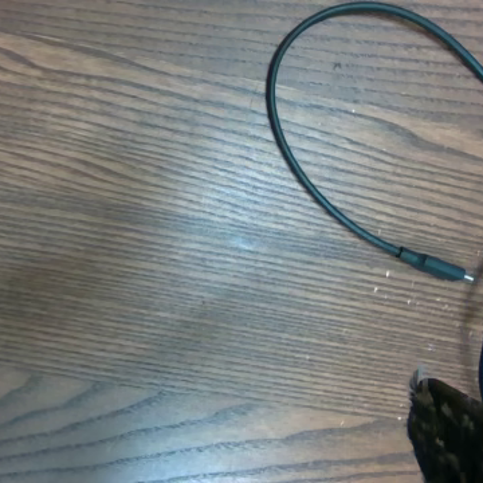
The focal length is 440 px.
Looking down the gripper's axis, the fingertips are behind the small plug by 5 inches.
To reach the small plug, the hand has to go right.
